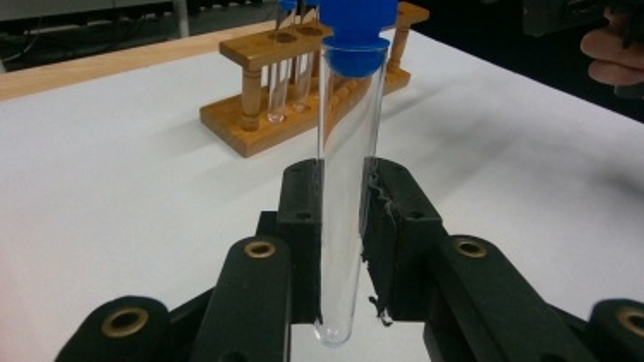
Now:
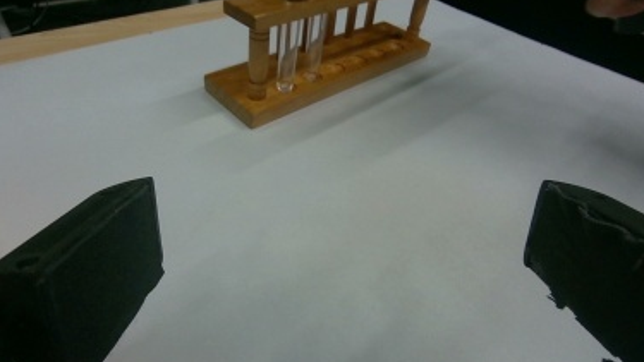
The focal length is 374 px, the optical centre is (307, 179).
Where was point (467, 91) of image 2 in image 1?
[446, 118]
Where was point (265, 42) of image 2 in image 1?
[257, 78]
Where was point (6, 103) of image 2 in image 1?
[11, 137]
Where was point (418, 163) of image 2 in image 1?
hidden
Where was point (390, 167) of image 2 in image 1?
hidden
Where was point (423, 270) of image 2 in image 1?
hidden
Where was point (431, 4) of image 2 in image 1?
[410, 36]
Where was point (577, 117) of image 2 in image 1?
[547, 141]
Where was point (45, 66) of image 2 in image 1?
[48, 100]
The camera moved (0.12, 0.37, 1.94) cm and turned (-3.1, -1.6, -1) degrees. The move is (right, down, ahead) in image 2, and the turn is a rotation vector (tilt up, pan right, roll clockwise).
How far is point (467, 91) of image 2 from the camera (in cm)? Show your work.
Match in image 1: (446, 118)
Lens distortion: small
Without the rotation = (446, 118) rotated by (3.1, 1.6, 1) degrees = (461, 99)
Disparity in y = 99 - 91 = 8 px, too small to triangulate
Depth by eye ≈ 36.6 cm
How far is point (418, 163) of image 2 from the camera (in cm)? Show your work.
Match in image 1: hidden, so can't triangulate
Depth by eye ≈ 27.8 cm
